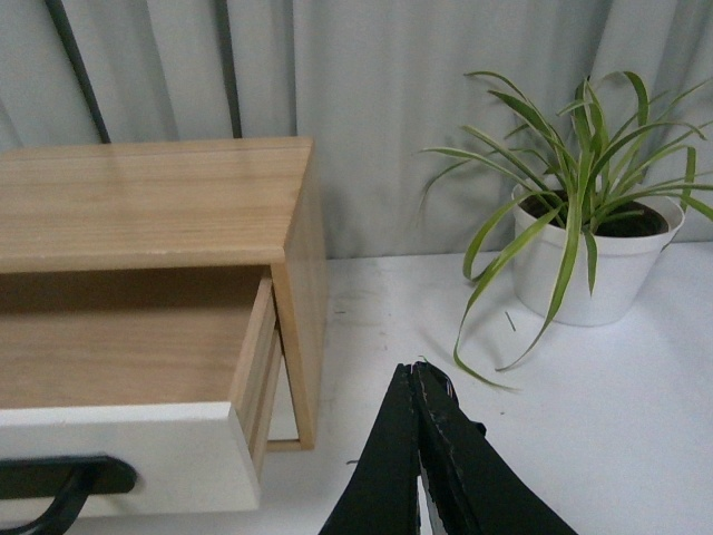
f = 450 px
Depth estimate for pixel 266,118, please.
51.2 cm
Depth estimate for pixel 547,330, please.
50.6 cm
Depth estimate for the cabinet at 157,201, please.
34.9 cm
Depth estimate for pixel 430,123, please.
53.0 cm
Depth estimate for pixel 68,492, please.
18.8 cm
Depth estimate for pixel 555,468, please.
37.1 cm
